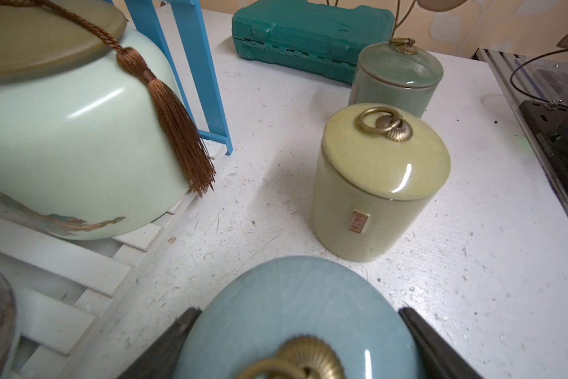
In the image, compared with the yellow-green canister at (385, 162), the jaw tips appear lower.
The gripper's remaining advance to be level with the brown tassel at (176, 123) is 8.7 centimeters.
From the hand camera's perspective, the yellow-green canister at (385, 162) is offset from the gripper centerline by 4.6 centimeters up.
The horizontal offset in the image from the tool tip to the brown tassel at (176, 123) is 8.0 centimeters left.
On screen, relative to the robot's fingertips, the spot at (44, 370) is lower.
